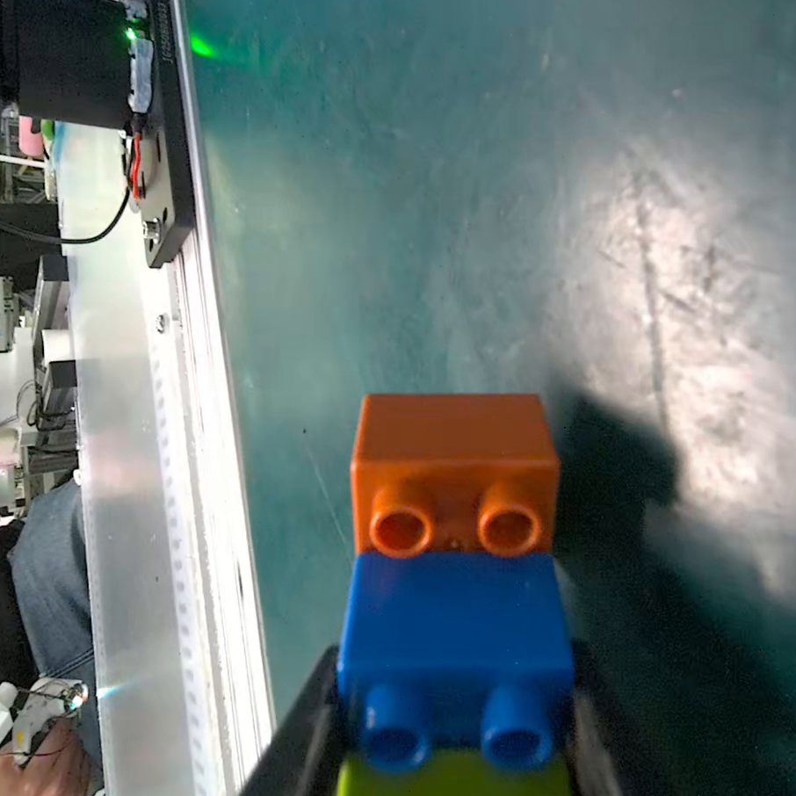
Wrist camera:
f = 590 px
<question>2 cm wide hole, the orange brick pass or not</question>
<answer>no</answer>
